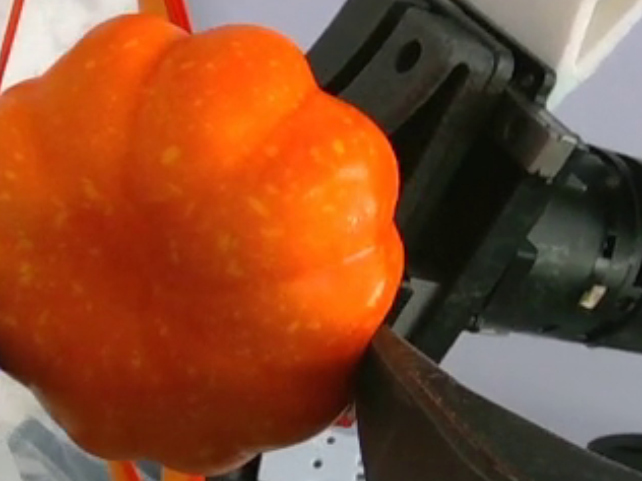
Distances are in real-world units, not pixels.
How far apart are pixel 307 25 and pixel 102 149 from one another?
0.634 meters

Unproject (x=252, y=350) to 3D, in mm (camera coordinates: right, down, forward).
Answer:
(-11, 17, 124)

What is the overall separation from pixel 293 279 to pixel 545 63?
0.091 meters

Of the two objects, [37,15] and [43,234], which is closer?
[43,234]

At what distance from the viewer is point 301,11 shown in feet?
2.373

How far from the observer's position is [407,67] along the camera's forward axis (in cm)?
17.7

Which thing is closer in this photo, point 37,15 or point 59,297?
point 59,297

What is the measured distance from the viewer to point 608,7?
176 millimetres

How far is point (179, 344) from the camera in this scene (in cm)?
12.5

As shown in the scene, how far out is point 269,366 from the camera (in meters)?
0.125

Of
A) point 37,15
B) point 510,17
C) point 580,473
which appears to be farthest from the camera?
point 37,15

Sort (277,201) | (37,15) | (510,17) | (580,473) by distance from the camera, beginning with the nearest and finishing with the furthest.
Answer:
(580,473)
(277,201)
(510,17)
(37,15)

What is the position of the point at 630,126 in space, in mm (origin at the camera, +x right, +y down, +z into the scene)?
(251, -93, 696)

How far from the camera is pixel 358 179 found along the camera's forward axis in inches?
4.79

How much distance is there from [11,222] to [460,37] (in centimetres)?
9.9

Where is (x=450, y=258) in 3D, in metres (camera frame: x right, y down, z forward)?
(0.029, 0.004, 0.192)

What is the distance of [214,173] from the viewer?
0.383 ft

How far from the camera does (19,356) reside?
131 millimetres

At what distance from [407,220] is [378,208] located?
61 mm

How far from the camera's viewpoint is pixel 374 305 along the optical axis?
0.426 feet

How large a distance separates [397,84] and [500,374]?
0.704m

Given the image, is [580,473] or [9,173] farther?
[9,173]
